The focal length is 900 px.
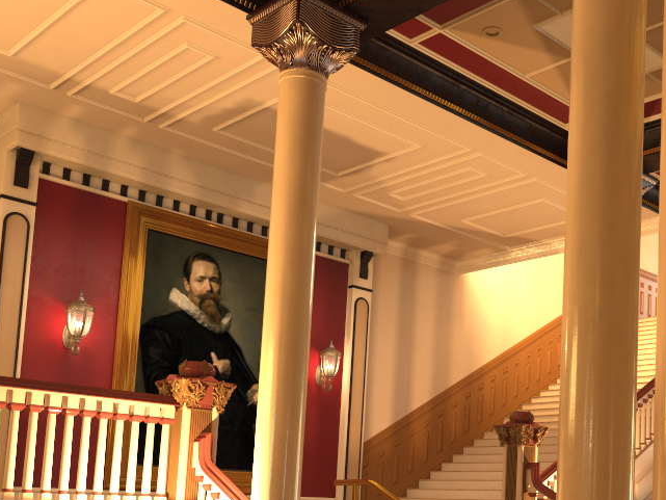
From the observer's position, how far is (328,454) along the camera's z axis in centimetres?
1283

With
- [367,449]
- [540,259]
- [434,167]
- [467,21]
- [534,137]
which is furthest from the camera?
[540,259]

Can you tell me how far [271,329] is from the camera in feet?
22.2

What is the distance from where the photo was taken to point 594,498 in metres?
3.68

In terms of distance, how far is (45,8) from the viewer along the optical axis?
8760mm

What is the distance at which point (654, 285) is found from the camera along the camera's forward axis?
1948cm

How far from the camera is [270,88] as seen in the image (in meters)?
9.81

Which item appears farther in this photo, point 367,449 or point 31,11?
point 367,449

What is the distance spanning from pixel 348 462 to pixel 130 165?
16.2ft

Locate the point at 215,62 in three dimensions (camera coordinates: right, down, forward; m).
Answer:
(-1.11, -1.74, 9.39)

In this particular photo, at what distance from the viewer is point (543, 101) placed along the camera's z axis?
30.2ft

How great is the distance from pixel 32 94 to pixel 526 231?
6.81 m

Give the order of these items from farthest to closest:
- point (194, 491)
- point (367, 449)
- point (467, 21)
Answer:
point (367, 449)
point (467, 21)
point (194, 491)

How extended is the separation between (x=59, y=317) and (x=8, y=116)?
7.21 ft

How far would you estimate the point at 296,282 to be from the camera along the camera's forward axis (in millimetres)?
6827

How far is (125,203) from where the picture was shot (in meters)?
11.7

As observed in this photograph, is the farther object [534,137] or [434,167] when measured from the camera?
[434,167]

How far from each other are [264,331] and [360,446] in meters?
6.70

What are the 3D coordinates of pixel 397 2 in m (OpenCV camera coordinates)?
(0.47, -1.82, 7.21)

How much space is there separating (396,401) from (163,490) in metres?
7.21

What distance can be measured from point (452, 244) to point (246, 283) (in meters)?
3.70

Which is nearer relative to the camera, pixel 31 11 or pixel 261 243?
pixel 31 11

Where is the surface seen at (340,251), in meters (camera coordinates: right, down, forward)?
(0.10, 0.03, 13.69)
